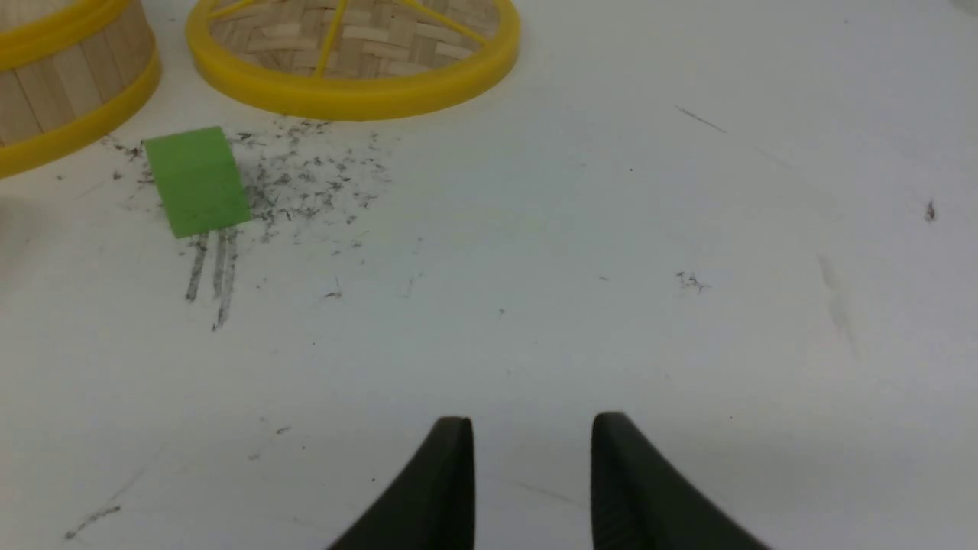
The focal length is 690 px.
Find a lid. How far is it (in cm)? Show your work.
Location: (351, 53)
Edge pixels: (194, 60), (516, 60)
Size in pixels = 516 − 194 = 322 px
Real size ≈ 20.0 cm
Distance from the camera = focal length × real size ÷ size in pixels = 690 × 20.0 ÷ 322 = 42.9 cm
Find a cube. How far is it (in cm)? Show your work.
Location: (197, 182)
Edge pixels: (184, 132), (211, 230)
Size in pixels = √((211 − 184)² + (230 − 132)²) = 102 px
Real size ≈ 4.6 cm
Distance from the camera = focal length × real size ÷ size in pixels = 690 × 4.6 ÷ 102 = 31.1 cm
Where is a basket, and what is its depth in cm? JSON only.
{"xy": [69, 84], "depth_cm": 35.7}
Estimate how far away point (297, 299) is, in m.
0.299
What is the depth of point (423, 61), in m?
0.420
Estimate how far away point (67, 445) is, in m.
0.243
